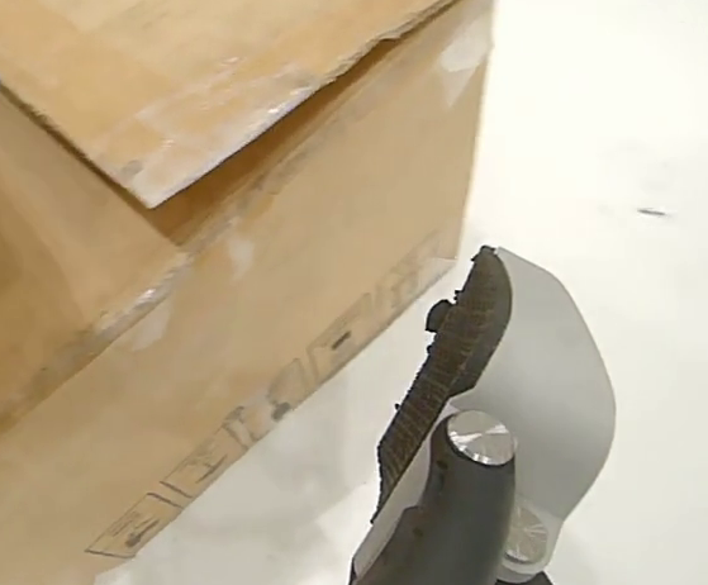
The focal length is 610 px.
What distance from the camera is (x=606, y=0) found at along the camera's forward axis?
38.6 centimetres

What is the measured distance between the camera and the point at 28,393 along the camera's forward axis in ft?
0.493

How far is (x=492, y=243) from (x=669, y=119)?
0.111 m

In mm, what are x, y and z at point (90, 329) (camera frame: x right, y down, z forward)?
(-71, 12, 154)

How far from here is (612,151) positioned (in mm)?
343

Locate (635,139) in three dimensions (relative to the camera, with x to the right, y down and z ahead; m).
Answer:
(0.133, -0.074, 0.345)

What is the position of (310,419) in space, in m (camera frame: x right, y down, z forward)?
(-0.024, 0.063, 0.301)

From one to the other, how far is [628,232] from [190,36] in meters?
0.233

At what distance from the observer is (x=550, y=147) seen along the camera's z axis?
1.141 feet

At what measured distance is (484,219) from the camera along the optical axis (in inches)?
13.13

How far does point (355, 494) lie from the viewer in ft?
0.936

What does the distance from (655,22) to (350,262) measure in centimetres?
25.6

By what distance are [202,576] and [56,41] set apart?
0.773 feet

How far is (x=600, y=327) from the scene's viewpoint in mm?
308

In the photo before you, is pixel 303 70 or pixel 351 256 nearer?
pixel 303 70

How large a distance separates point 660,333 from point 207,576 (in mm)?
224

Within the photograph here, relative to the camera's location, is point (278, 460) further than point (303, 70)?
Yes

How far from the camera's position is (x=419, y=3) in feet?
0.558

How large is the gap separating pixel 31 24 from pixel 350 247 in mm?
137

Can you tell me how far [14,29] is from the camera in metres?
0.182
